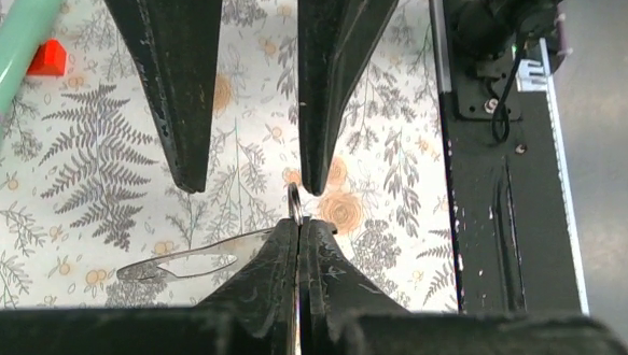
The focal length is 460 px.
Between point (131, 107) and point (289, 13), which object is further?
point (289, 13)

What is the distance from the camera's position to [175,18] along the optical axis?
0.13m

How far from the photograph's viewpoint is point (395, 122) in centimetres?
46.8

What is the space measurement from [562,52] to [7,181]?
57.6 centimetres

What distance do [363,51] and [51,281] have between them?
358 millimetres

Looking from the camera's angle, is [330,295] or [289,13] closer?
[330,295]

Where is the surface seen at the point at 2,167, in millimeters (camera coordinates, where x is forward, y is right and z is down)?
(402, -273, -9)

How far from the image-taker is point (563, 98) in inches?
19.80

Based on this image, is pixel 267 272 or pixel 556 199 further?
pixel 556 199

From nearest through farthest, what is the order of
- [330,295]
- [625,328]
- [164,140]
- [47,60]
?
[330,295] < [164,140] < [47,60] < [625,328]

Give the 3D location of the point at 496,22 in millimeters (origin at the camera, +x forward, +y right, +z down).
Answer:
(434, 172, -147)

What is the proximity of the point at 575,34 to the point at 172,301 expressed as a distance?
51.8 centimetres

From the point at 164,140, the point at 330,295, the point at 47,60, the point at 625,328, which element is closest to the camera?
the point at 330,295

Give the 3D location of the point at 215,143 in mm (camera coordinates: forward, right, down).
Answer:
(435, -92, -32)

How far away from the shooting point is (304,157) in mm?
130

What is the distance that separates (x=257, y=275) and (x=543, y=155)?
461 millimetres

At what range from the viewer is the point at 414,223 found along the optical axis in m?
0.44

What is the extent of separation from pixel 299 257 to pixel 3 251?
15.02 inches

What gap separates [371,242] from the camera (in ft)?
1.42

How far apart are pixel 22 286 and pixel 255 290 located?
1.250 ft

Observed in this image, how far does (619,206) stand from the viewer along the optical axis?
18.89 inches

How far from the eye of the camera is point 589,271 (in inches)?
17.95

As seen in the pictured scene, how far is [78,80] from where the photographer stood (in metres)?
0.43
